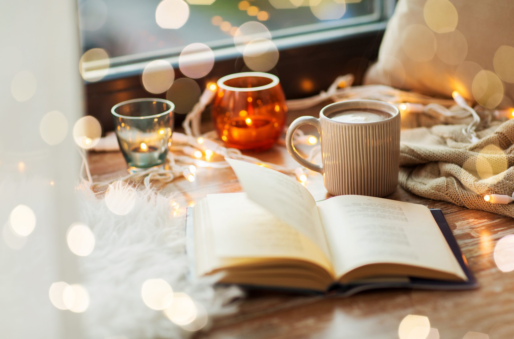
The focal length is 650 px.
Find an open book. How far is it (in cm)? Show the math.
Location: (318, 239)
Opposite edges: (188, 223), (464, 260)
Size in the image = sqrt((464 - 188)^2 + (260 - 223)^2) = 278 px
Real size: about 25.5 cm
Depth = focal length * real size / size in the image = 650 * 25.5 / 278 = 59.6 cm
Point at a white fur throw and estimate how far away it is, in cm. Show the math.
Location: (137, 264)
Opposite edges: (89, 189), (170, 338)
Size in the image = sqrt((170 - 89)^2 + (338 - 189)^2) = 170 px
Real size: about 15.4 cm
Depth = focal length * real size / size in the image = 650 * 15.4 / 170 = 58.9 cm
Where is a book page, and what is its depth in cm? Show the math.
Location: (384, 234)
Opposite edges: (321, 219), (451, 251)
Size in the image = sqrt((451 - 321)^2 + (251 - 219)^2) = 134 px
Real size: about 12.6 cm
Depth = focal length * real size / size in the image = 650 * 12.6 / 134 = 61.1 cm
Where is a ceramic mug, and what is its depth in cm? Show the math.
Location: (354, 147)
Opposite edges: (299, 117), (398, 171)
Size in the image = sqrt((398 - 299)^2 + (171 - 117)^2) = 113 px
Real size: about 12.1 cm
Depth = focal length * real size / size in the image = 650 * 12.1 / 113 = 69.6 cm
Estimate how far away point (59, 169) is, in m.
0.55
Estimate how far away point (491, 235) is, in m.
0.64
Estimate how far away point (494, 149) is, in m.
0.73
